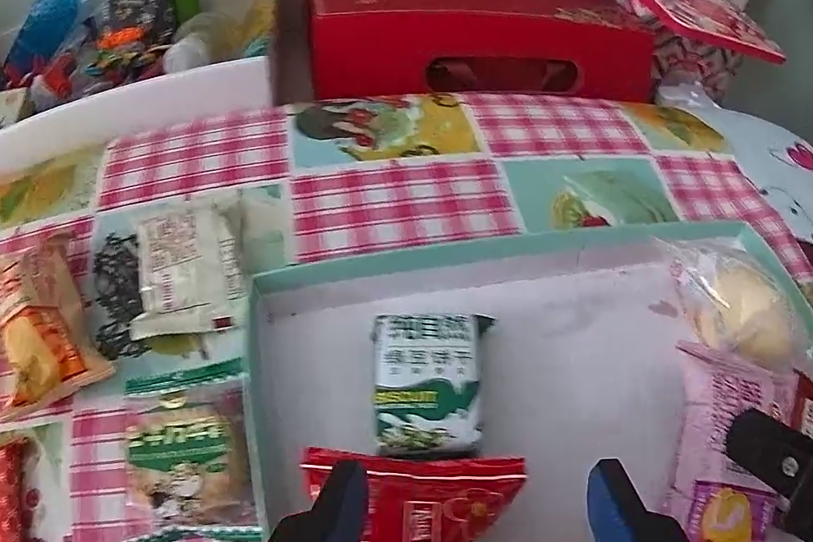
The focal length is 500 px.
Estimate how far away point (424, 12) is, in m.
0.349
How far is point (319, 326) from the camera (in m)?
0.228
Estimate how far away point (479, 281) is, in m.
0.250
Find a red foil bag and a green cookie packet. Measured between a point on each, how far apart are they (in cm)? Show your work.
Red foil bag: at (428, 509), depth ≈ 14.7 cm
Green cookie packet: at (428, 357), depth ≈ 19.8 cm
Difference across the image ≈ 4.5 cm
Depth difference = 19.8 − 14.7 = 5.1 cm
Distance = √(difference across the image² + depth difference²) = √(4.5² + 5.1²) = 6.8 cm
